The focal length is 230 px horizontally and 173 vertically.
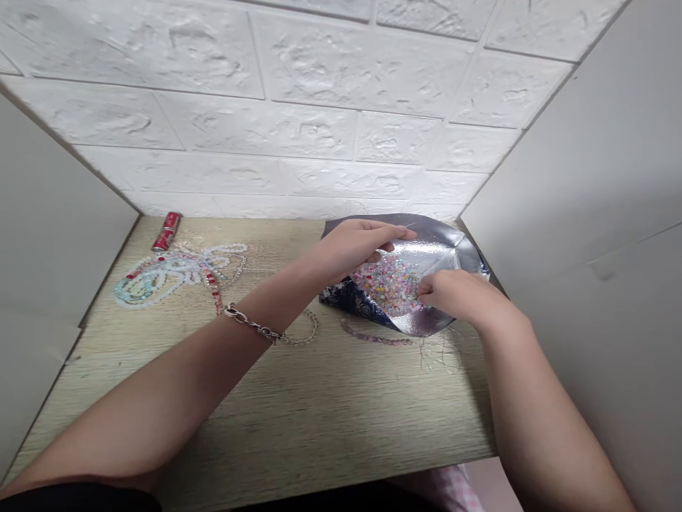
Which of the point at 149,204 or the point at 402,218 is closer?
the point at 402,218

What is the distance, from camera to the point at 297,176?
1.092 ft

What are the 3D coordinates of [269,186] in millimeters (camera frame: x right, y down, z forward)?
(-102, -133, 349)

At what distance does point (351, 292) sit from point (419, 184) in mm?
249

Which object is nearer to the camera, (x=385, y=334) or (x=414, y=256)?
(x=385, y=334)

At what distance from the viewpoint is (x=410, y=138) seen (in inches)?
11.11

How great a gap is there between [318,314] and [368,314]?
0.216 ft

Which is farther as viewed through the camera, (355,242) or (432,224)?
(432,224)

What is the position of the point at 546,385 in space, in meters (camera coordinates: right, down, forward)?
(0.164, 0.137, 0.168)

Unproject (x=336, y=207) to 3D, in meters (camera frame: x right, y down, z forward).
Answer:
(-0.005, -0.109, 0.393)

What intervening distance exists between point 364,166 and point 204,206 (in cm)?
26.0

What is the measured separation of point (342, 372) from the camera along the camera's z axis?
24.1cm

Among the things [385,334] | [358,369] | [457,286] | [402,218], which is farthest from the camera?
[402,218]

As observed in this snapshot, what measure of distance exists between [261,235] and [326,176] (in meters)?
0.154

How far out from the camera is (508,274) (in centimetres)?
29.4

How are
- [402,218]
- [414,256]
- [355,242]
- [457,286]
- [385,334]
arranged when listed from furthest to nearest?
[414,256] > [402,218] > [385,334] > [457,286] > [355,242]

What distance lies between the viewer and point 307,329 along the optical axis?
269 mm

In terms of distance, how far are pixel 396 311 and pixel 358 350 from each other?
0.242ft

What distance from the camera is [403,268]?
1.108 feet

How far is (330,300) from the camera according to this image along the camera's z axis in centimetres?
28.4

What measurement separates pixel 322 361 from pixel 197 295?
0.181 m

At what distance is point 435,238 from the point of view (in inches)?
13.50

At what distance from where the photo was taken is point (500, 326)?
0.183 meters
